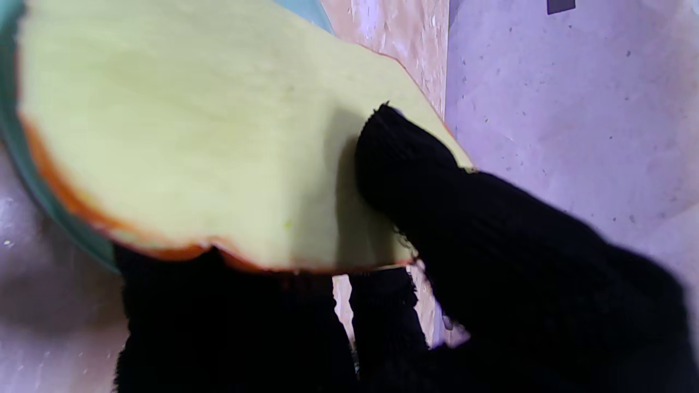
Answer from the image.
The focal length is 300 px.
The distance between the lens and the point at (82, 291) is 10.8 cm.
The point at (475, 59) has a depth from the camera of 52.9 cm.
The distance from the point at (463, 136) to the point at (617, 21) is 25.6 cm.
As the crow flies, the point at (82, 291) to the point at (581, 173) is 55.4 cm.
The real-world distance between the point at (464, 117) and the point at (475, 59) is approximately 10.4 cm.
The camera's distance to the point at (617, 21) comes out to 42.3 cm.
